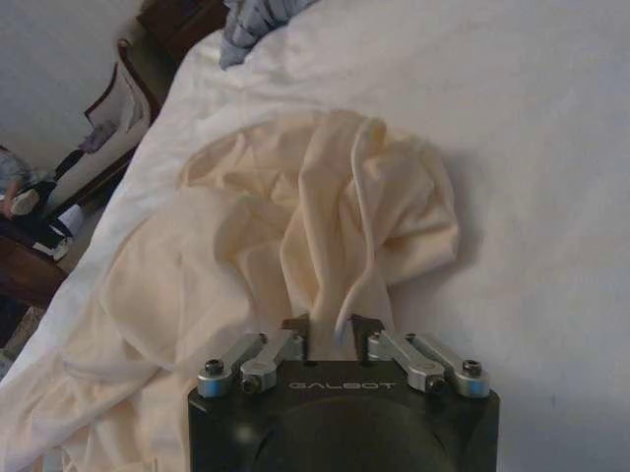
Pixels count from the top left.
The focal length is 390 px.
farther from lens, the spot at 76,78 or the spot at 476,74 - The spot at 76,78.
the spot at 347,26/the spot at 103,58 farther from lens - The spot at 103,58.
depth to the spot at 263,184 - 305 mm.
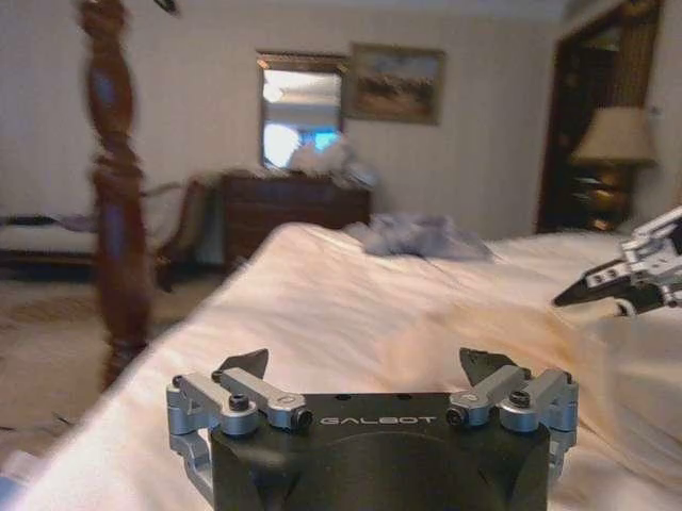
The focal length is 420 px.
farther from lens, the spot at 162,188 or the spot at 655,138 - The spot at 162,188.
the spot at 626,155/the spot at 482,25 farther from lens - The spot at 482,25.
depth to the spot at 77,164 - 3418 mm.
